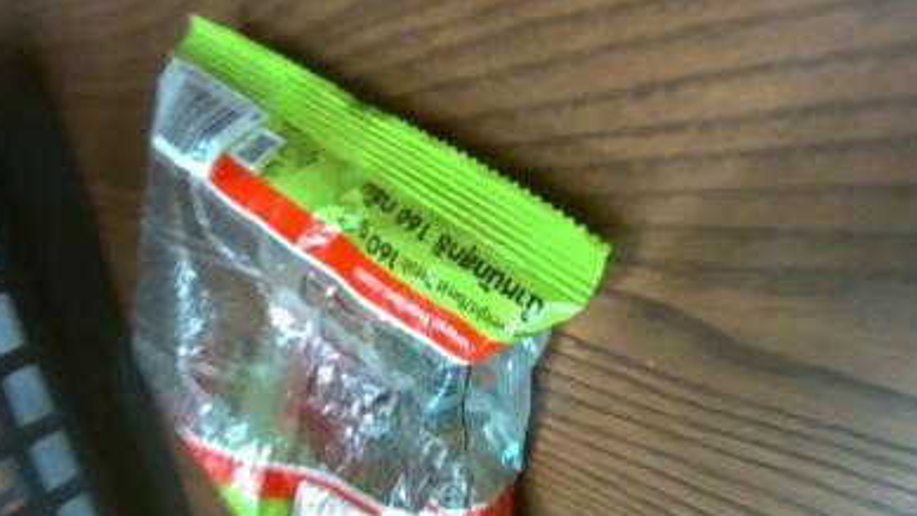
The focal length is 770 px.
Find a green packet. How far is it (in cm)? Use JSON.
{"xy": [366, 276], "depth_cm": 16.4}
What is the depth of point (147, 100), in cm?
28.3
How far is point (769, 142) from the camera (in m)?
0.127
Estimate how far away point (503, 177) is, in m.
0.155
